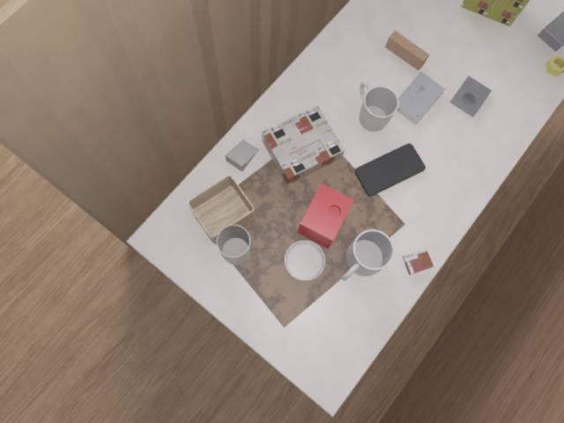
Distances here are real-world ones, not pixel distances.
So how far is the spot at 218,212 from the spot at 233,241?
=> around 70 mm
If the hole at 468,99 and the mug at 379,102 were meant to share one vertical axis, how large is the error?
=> around 218 mm
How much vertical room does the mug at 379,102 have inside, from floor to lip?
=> around 77 mm
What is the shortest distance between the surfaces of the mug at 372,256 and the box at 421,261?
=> around 38 mm
